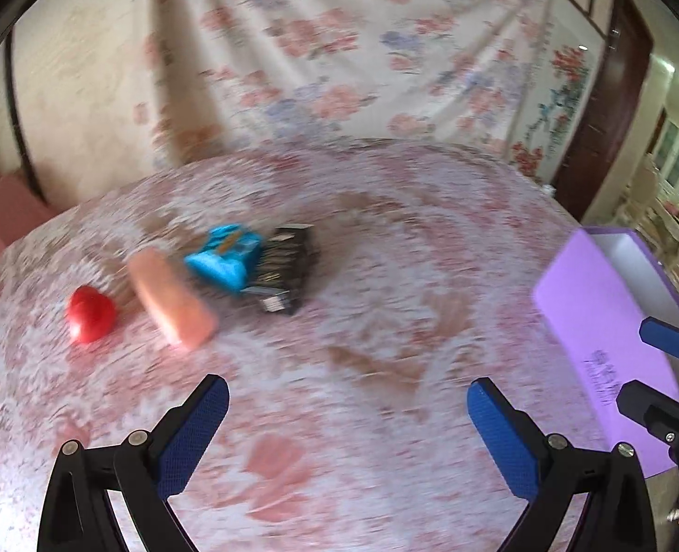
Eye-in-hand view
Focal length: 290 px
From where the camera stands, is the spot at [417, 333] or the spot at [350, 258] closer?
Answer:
spot at [417, 333]
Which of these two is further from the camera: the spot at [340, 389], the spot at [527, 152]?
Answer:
spot at [527, 152]
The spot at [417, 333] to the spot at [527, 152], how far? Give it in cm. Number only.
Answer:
132.7
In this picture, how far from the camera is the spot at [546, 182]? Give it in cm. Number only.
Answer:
129.4
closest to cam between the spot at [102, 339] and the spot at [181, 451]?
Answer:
spot at [181, 451]
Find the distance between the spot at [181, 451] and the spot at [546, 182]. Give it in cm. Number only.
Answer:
185.5
